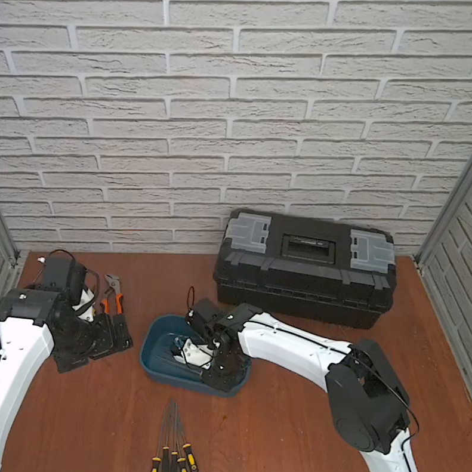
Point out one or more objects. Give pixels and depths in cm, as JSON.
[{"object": "file five yellow black handle", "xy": [191, 463], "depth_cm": 85.6}, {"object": "file three yellow black handle", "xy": [173, 457], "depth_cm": 86.7}, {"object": "file two yellow black handle", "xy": [164, 452], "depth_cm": 87.2}, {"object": "file seven yellow black handle", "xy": [216, 379], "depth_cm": 86.0}, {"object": "black plastic toolbox", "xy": [295, 267], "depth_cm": 97.4}]
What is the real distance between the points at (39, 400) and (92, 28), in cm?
76.2
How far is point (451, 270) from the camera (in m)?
1.150
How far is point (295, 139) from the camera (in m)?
1.000
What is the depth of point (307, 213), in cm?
116.2
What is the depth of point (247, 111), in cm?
94.6
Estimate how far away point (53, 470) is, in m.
0.858
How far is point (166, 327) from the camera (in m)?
1.013
